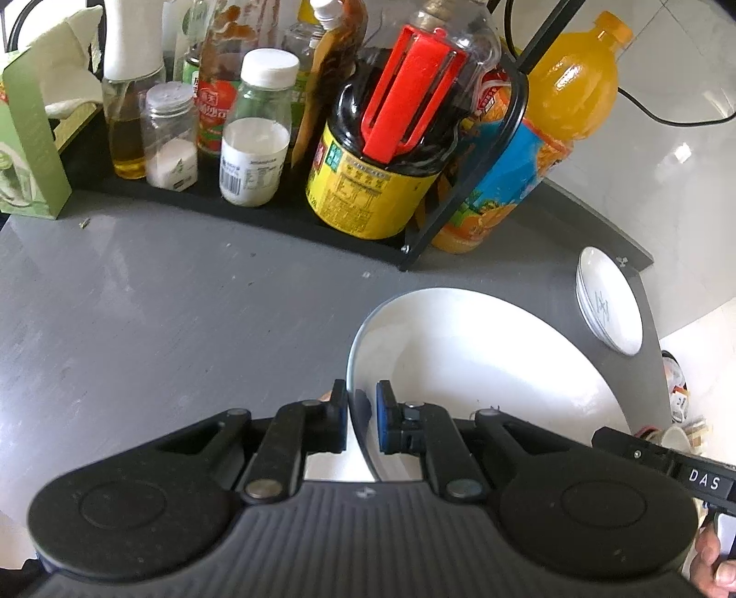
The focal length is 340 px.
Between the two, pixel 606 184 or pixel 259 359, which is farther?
pixel 606 184

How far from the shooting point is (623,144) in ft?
1.18

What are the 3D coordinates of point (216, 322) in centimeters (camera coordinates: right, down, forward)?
(-11.4, 1.4, 24.5)

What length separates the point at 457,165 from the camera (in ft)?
0.81

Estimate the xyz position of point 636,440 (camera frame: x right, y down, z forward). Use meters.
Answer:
(0.176, 0.089, 0.155)

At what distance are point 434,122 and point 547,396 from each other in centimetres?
20.7

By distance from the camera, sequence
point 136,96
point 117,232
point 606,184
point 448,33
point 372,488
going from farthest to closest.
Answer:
point 606,184 > point 117,232 > point 136,96 > point 448,33 > point 372,488

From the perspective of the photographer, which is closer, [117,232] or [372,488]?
[372,488]

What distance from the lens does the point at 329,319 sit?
28.1 cm

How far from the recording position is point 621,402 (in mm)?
376

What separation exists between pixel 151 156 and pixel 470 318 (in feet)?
0.93

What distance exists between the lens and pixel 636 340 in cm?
40.6

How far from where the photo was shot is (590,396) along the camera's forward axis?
0.614ft

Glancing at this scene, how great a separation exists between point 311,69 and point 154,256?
19.6 cm

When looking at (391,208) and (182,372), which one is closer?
(182,372)

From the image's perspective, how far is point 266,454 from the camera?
70 millimetres

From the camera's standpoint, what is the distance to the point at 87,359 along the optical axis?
19.2 cm

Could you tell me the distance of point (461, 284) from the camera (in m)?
0.35

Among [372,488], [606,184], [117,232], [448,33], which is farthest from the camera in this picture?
[606,184]

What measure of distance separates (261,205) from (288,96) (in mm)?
107

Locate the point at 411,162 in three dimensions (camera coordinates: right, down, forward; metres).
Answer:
(0.033, -0.102, 0.230)

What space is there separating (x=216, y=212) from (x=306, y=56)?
0.15 m

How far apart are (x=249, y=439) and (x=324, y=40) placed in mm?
248
